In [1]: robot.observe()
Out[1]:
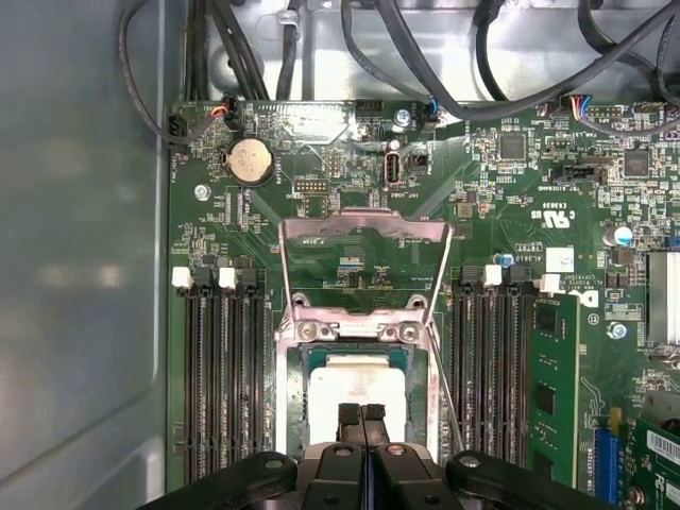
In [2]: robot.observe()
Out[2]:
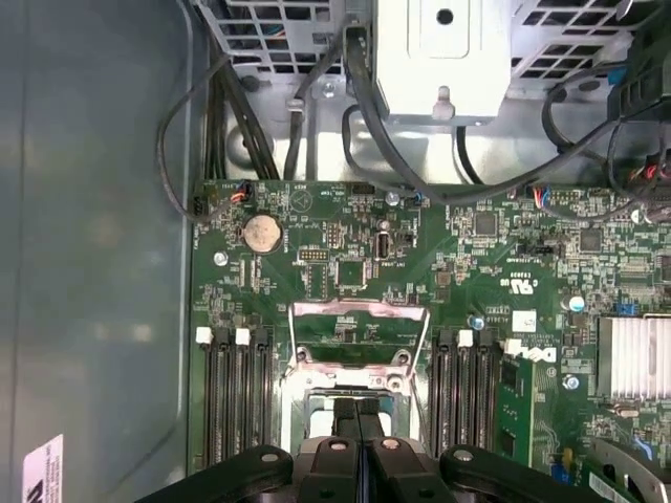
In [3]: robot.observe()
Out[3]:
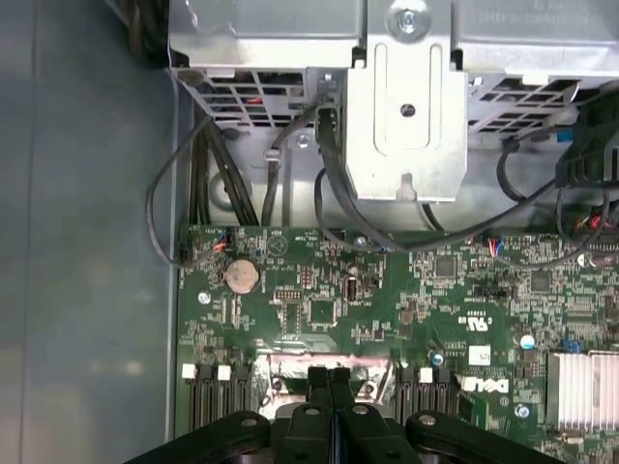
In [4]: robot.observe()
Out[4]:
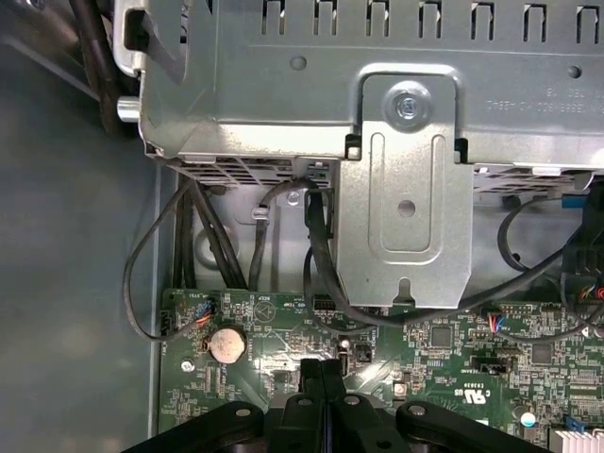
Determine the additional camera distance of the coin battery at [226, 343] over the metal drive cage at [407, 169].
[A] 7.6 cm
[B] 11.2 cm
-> A
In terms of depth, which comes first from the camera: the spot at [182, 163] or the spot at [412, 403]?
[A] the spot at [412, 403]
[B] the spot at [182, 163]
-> A
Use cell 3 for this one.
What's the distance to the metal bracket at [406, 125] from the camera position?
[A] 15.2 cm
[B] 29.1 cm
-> A
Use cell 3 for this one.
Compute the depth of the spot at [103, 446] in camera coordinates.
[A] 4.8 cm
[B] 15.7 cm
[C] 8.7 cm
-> B
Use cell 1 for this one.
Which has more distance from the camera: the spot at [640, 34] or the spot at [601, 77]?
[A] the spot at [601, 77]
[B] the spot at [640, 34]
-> A
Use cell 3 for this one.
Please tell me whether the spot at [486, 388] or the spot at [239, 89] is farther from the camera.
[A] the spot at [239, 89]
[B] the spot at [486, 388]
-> B
